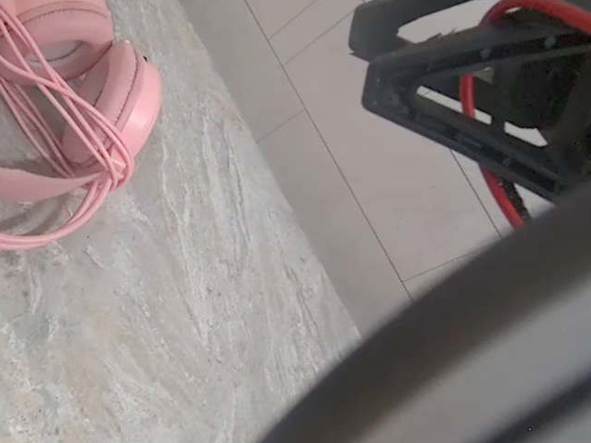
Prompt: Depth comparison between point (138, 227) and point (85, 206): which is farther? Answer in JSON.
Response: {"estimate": "point (138, 227)"}

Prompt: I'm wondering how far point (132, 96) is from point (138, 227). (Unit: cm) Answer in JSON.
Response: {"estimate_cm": 13.0}

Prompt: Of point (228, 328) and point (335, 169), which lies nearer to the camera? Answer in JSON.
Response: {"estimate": "point (228, 328)"}

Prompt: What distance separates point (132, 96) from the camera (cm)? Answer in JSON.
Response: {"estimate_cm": 46.5}

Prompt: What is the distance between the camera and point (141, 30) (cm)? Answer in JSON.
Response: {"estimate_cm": 67.8}

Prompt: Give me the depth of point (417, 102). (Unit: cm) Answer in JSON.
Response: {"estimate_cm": 21.0}

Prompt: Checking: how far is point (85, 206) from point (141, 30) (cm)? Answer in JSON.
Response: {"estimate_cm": 28.4}

